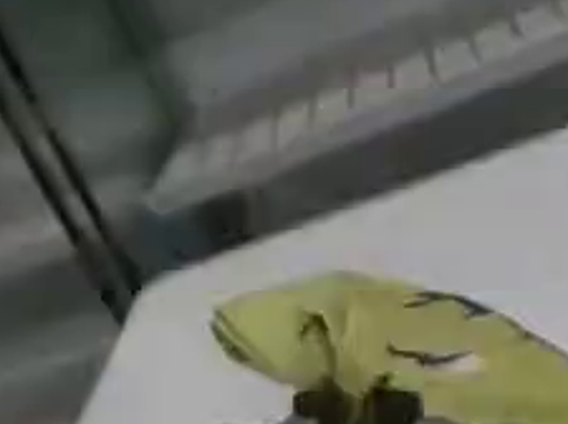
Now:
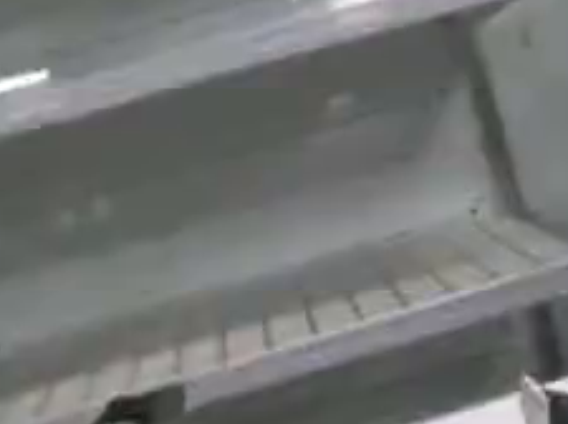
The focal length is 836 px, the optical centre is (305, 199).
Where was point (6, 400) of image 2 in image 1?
[237, 131]
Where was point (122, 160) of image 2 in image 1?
out of view
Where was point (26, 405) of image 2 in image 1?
[259, 131]
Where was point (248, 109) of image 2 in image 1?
out of view
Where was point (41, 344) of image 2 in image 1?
[254, 82]
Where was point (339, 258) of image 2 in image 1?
out of view
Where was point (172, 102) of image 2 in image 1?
out of view
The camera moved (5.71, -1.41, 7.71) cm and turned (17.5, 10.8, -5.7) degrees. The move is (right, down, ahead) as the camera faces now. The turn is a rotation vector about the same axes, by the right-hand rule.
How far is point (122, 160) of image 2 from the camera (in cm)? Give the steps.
In image 1: out of view, so can't triangulate
Estimated depth ≈ 130.1 cm
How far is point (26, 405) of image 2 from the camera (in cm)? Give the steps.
In image 1: (259, 131)
Lens distortion: small
With the camera's turn undone = (259, 131) rotated by (-17.5, -10.8, 5.7) degrees = (88, 379)
Shift in x = 88 − 26 = 62 px
Pixels from centre = 88 − 305 = -217 px
Depth = (focal length × move right − pixels from centre × move ahead) / shift = (836 × 5.71 − (-217) × 7.71) / 62 = (4773.56 − (-1673.07)) / 62 = 6446.63 / 62 = 104.0 cm
